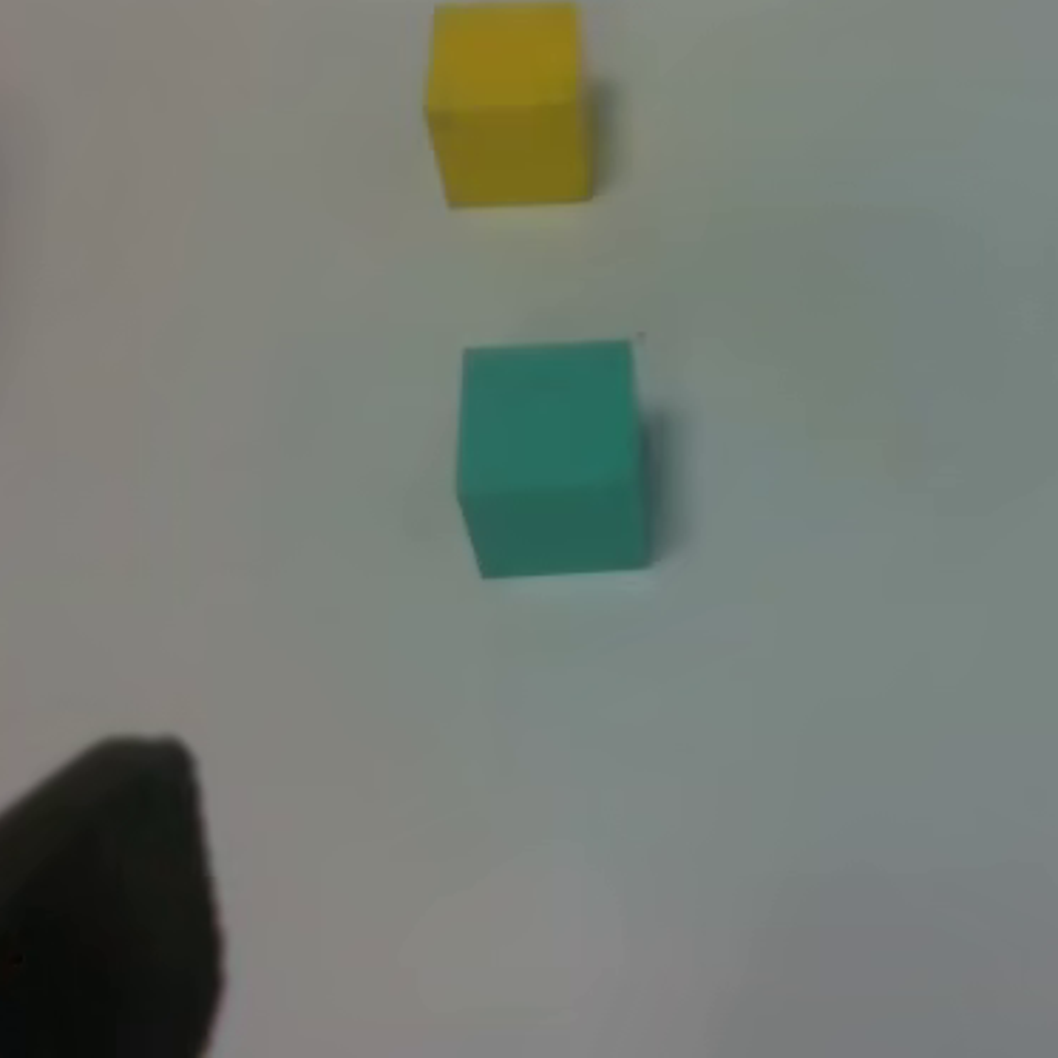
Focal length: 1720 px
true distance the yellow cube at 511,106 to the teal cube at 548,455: 0.12m
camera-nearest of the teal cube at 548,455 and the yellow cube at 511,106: the teal cube
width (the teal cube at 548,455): 0.04m
